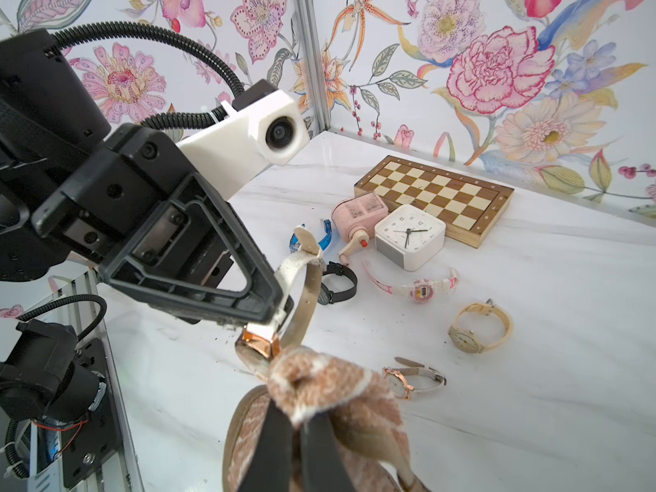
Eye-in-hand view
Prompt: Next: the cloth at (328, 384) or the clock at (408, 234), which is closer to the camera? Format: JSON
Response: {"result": "cloth"}

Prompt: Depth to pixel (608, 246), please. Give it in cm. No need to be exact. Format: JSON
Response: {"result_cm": 44}

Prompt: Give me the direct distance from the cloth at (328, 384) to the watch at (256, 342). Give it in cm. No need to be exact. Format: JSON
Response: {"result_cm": 4}

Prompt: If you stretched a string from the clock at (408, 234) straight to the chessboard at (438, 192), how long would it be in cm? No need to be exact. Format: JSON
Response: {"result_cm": 12}

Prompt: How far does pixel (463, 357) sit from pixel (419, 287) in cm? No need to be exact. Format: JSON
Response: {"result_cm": 9}

